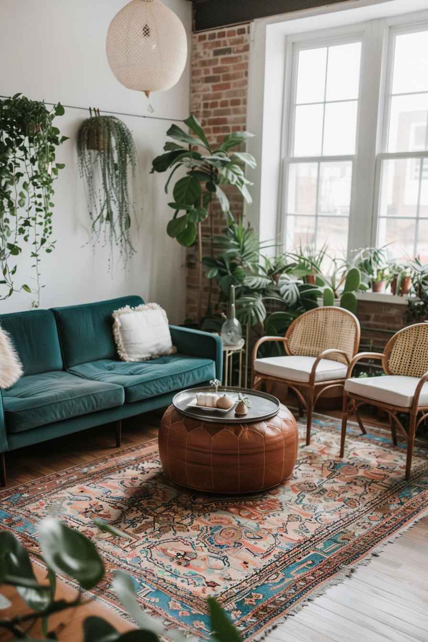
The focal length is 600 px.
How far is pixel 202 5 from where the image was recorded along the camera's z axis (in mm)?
5430

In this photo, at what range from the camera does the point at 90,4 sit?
15.1ft

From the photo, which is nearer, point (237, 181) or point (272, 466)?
point (272, 466)

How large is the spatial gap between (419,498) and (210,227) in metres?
3.10

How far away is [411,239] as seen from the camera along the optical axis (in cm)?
489

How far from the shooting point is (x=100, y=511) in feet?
9.98

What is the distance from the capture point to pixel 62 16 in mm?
4406

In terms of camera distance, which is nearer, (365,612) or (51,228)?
(365,612)

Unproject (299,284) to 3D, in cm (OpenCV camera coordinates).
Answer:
(73, -31, 512)

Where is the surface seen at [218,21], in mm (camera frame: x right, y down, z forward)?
(36, -2649, 5352)

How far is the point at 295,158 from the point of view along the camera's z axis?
215 inches

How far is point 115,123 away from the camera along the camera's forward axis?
4645 millimetres

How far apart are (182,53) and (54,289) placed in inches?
80.3

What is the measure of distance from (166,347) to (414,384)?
73.2 inches

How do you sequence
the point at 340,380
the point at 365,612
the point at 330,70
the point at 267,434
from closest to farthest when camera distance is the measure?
the point at 365,612 < the point at 267,434 < the point at 340,380 < the point at 330,70

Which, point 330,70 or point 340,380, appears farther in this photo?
point 330,70

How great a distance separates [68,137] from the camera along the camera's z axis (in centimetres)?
421

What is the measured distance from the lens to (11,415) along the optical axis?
328 centimetres

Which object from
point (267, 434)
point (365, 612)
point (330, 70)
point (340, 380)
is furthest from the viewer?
point (330, 70)

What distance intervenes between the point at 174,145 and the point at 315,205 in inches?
53.9

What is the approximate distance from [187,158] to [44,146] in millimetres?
1517

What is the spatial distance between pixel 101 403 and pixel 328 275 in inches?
99.6

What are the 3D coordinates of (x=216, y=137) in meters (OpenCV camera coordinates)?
(0.02, -1.68, 5.54)
